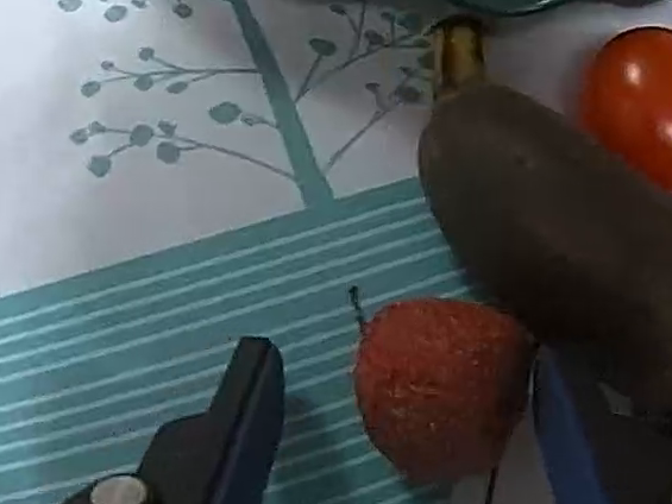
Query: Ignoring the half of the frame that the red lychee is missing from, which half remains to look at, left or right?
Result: right
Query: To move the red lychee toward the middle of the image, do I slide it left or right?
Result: left
